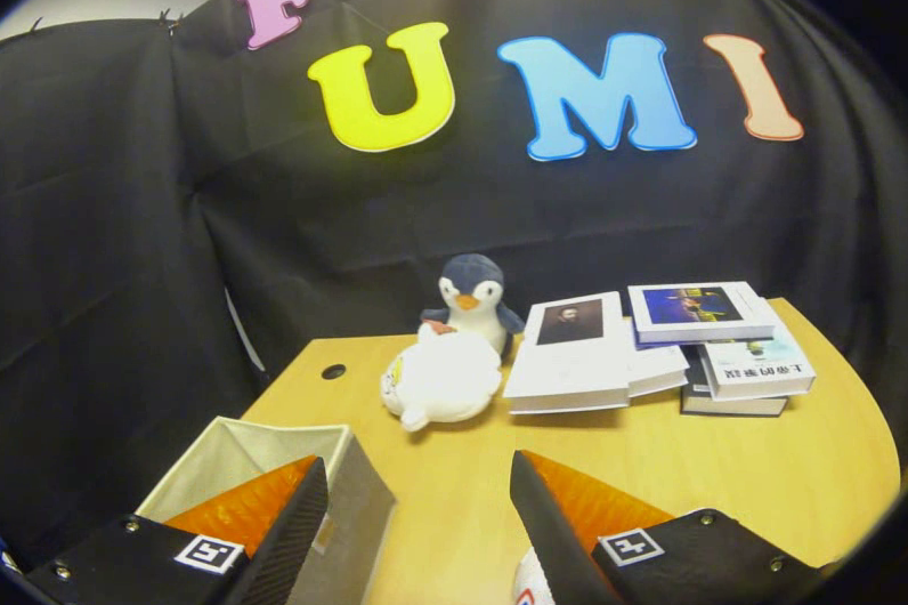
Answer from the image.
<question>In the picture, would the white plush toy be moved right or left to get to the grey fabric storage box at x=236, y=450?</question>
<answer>left</answer>
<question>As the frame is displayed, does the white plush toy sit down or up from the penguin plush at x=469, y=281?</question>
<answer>down</answer>
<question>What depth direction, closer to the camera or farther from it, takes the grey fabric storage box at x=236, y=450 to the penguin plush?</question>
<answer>farther</answer>
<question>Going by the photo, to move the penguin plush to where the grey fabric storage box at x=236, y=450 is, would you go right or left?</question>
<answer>left</answer>
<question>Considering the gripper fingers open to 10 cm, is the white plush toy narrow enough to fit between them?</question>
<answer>no</answer>
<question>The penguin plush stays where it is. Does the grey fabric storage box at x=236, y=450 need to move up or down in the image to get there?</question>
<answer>up</answer>
